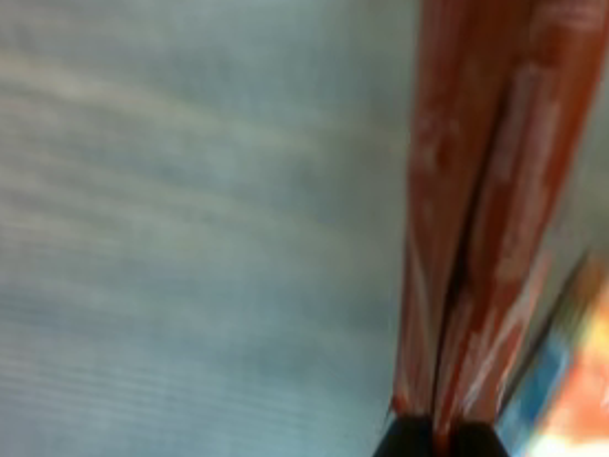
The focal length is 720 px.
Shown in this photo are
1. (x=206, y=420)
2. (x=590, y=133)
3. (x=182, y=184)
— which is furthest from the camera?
(x=206, y=420)

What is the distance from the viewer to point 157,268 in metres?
0.234

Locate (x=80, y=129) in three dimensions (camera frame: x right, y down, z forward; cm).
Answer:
(-6.3, -2.9, 22.3)

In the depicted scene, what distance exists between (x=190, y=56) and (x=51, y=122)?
4.5cm

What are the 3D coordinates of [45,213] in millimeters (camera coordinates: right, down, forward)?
(-75, -5, 232)

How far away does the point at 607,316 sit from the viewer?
7.72 inches

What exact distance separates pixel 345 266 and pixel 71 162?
0.086 meters

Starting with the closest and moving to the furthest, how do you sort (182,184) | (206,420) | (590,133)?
(590,133), (182,184), (206,420)

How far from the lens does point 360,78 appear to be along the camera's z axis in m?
0.208

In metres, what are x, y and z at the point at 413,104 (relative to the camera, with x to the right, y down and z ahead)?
(0.031, -0.035, 0.202)

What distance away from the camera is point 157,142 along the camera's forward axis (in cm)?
22.1

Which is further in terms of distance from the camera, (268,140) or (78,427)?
(78,427)

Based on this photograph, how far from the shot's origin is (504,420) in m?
0.230

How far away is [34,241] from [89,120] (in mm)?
42

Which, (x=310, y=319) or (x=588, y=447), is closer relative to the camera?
(x=588, y=447)

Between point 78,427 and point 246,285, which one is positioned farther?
point 78,427

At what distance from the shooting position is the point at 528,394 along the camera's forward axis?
22.0 centimetres

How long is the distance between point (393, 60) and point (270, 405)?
4.68 inches

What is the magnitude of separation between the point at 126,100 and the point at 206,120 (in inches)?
0.90

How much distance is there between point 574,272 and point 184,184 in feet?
0.406

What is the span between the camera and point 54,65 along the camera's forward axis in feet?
0.715

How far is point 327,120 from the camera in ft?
0.699

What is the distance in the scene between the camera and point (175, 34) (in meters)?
0.211
